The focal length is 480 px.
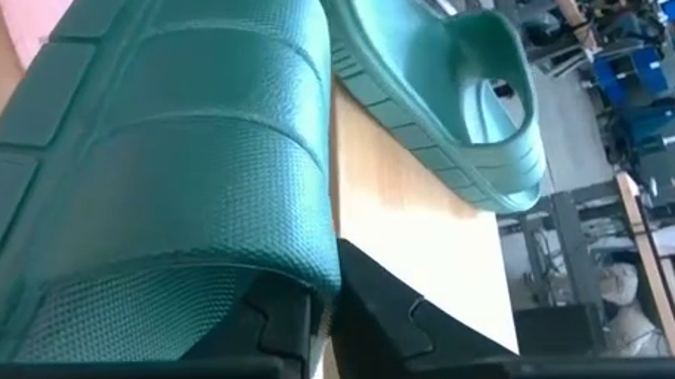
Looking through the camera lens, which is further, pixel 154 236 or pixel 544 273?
pixel 544 273

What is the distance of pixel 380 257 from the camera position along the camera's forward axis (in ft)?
0.778

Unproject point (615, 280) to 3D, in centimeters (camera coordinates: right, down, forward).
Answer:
(150.2, 49.7, 281.1)

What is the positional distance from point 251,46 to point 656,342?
9.992ft

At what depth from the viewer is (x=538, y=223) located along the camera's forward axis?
10.164 feet

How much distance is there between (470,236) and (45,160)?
279 millimetres

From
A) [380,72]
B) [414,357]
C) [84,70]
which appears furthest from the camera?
[380,72]

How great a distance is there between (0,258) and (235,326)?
0.201ft

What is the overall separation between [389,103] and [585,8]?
343.4 centimetres

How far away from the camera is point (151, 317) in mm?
90

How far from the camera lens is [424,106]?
9.91 inches

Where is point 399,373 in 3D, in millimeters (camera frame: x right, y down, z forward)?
(8, 24, 63)

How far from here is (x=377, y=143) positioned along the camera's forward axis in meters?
0.265

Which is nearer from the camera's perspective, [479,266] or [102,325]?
[102,325]

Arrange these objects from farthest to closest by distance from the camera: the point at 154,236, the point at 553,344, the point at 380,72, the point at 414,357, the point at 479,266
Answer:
the point at 553,344 → the point at 479,266 → the point at 380,72 → the point at 154,236 → the point at 414,357

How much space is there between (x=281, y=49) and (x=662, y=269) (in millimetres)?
2878

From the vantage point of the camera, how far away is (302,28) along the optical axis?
125mm

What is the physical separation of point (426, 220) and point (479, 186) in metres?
0.051

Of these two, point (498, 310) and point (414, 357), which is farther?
point (498, 310)

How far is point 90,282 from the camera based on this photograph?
8.4cm

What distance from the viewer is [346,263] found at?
0.092 m

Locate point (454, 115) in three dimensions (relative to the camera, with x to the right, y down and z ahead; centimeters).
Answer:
(6.7, -4.3, 28.9)

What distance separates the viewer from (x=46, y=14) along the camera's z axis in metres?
0.238
